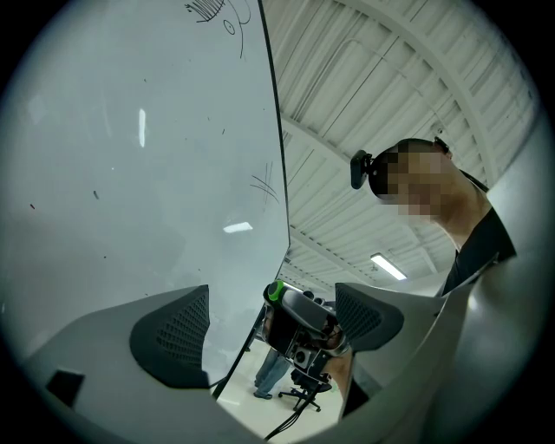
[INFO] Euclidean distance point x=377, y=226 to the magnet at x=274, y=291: 2.40 m
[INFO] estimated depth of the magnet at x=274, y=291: 0.15 m
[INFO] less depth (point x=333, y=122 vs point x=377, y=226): point x=333, y=122
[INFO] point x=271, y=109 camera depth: 0.31 m
